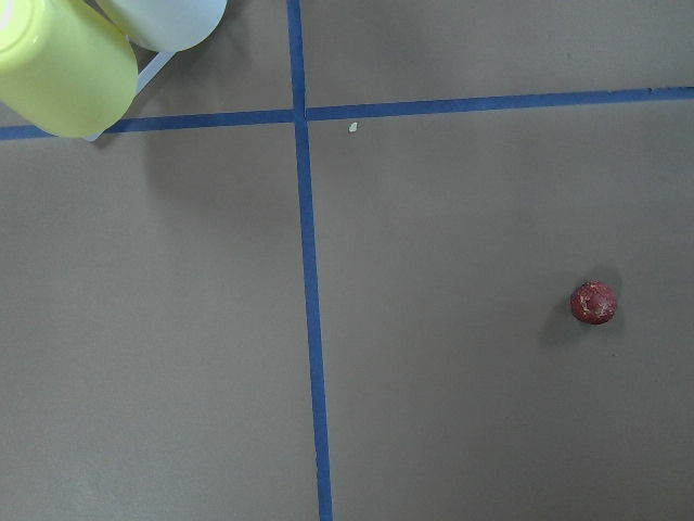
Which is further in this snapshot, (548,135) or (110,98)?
(548,135)

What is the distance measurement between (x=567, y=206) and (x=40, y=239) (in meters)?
0.39

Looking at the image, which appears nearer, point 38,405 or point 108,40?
point 108,40

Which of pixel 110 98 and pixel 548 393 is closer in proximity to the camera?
pixel 110 98

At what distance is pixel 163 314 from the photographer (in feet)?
1.23

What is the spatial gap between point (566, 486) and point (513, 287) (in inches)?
6.13

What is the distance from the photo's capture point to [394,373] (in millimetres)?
377

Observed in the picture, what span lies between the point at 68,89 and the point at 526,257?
312mm

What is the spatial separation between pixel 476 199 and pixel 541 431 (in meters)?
0.18

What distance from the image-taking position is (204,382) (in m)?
0.38

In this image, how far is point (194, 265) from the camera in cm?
37.5

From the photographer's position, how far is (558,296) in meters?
0.38

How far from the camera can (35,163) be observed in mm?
373

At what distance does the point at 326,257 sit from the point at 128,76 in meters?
0.17

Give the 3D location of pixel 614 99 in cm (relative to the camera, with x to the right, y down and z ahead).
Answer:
(20.1, -12.3, 37.9)

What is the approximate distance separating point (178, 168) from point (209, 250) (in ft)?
0.21

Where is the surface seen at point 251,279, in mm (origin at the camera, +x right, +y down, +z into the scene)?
(-72, 12, 376)

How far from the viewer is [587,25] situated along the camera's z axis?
1.242ft

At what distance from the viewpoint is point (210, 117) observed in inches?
14.78

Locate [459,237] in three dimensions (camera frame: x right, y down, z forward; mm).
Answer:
(84, -20, 377)

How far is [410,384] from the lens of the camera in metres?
0.38
